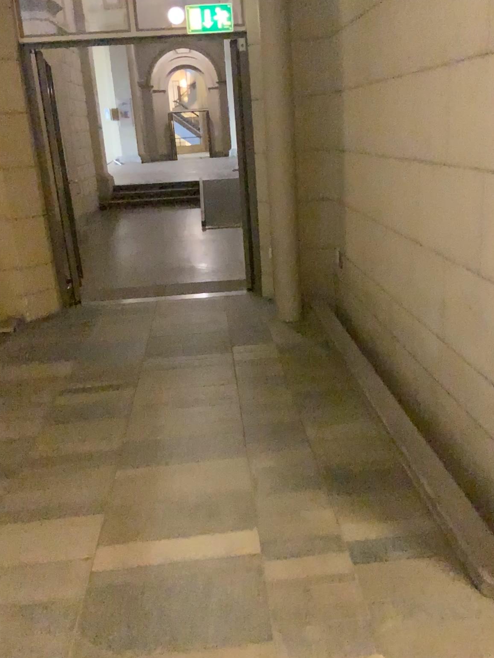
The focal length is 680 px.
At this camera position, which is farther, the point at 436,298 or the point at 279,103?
the point at 279,103

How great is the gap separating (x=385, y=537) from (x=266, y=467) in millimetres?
720

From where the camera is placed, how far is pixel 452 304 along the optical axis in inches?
116

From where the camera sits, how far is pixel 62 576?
7.72 feet

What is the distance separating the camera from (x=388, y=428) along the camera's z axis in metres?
3.26

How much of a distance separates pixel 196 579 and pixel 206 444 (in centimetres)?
101

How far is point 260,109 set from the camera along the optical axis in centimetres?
480

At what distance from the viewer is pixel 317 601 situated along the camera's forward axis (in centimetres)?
214

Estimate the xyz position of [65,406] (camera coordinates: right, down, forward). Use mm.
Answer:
(-1012, 434, 3807)

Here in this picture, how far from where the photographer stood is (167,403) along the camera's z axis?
149 inches

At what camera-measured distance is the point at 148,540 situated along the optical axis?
8.28ft

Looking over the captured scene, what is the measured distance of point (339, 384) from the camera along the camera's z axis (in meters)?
3.92

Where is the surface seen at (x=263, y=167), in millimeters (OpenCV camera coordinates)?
(119, -1171, 4917)

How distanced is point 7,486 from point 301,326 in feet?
8.31

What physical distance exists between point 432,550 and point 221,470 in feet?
3.35

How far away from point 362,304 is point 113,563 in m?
2.73

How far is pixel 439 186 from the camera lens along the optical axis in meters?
3.01

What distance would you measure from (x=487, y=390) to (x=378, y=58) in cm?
204

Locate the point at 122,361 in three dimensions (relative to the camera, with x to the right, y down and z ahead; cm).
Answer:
(-81, 22, 446)
